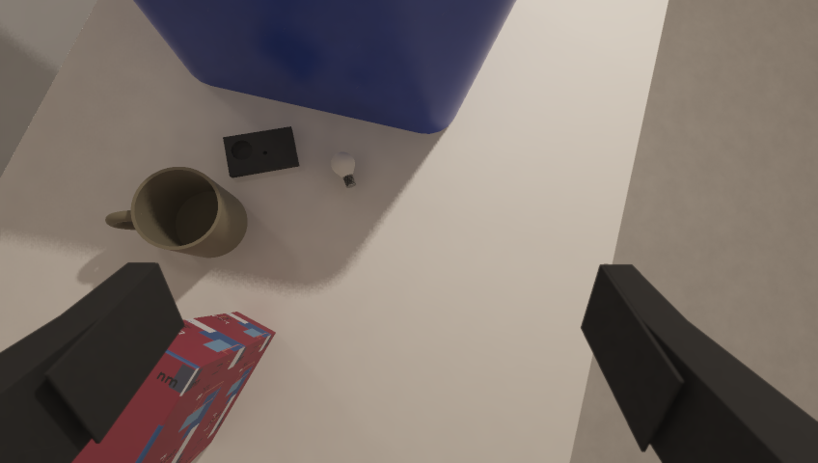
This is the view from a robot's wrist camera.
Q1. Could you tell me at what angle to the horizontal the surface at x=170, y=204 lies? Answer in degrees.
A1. 90 degrees

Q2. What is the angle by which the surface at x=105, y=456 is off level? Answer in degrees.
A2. 0 degrees

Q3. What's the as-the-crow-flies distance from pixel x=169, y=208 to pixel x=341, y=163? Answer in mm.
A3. 181 millimeters

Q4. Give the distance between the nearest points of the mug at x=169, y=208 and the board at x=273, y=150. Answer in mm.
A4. 17 millimeters

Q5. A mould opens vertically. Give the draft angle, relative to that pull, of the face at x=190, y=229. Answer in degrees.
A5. 90 degrees

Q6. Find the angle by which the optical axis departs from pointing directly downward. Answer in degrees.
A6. 11 degrees

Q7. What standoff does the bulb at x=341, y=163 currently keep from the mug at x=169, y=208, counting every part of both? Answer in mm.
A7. 105 millimeters

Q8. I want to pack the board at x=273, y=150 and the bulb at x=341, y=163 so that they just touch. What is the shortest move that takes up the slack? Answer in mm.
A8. 37 millimeters

